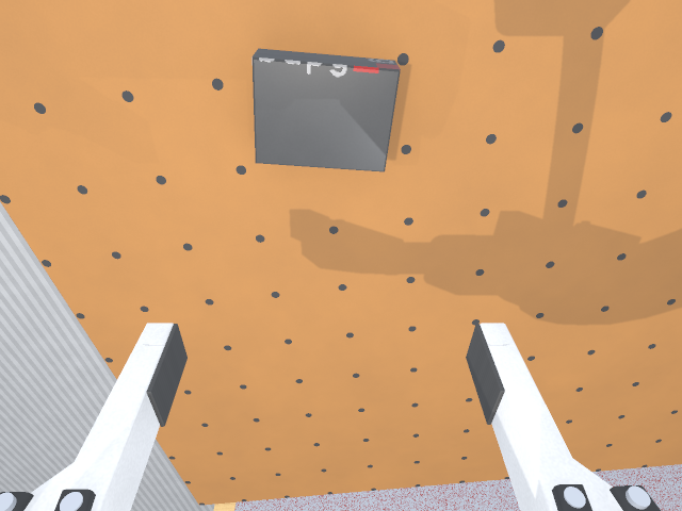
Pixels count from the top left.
**Is the arm lined up on the box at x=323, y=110, give or take 4 centimetres?**
No.

**Relative to where the hand is now, is pixel x=612, y=164 left or right?**
Right.

**Straight-line distance, gripper fingertips to pixel x=255, y=110? Don't use digits.**
Ten centimetres.

**What is the projected distance from the fingertips to the box along the approach direction? Don't use digits.**
Eight centimetres.

**Pixel x=613, y=70: still ahead of the fingertips after they advance 8 centimetres in the direction they face?**
Yes.

**Relative to where the hand is now, is pixel x=613, y=70 left or right?**
Right.

**Quick check: fingertips to pixel x=612, y=164, along the approach axis, how far? Don't use digits.**
Ten centimetres.

